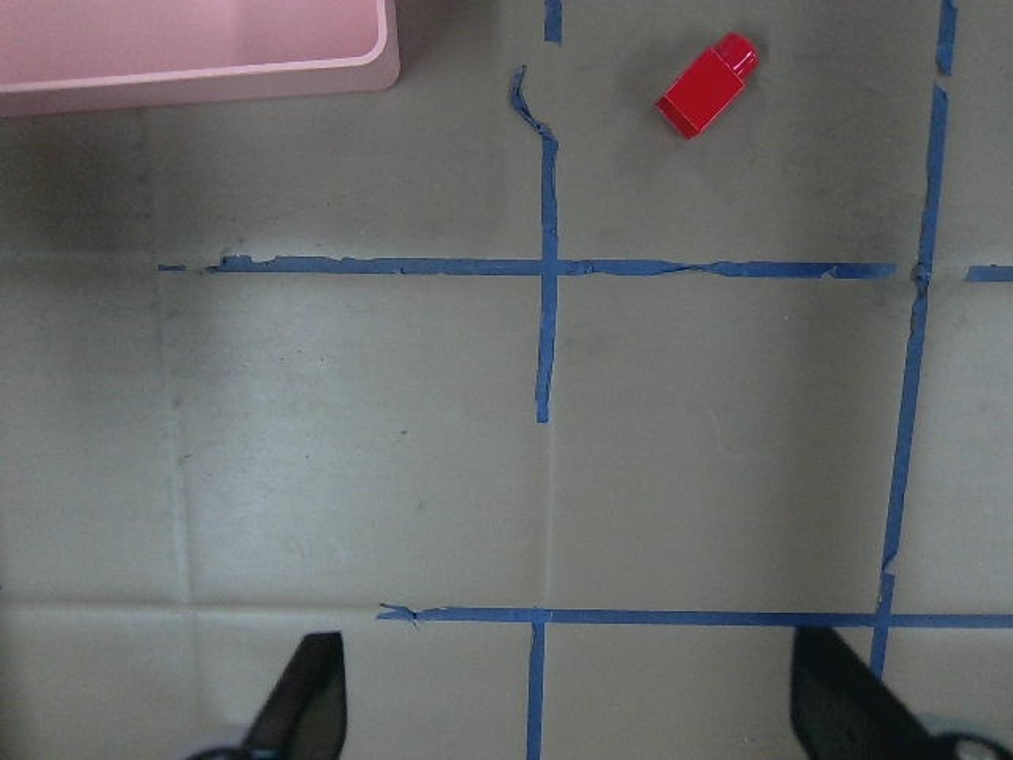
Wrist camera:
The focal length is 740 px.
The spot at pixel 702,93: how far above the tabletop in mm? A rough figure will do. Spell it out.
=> thirty millimetres
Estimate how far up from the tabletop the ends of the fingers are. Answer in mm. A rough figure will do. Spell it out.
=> three hundred twenty-eight millimetres
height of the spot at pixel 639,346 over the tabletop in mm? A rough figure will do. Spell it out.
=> zero millimetres
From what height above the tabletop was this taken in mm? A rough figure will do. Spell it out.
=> four hundred seventy-five millimetres
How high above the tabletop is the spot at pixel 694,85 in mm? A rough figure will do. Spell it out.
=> thirty millimetres
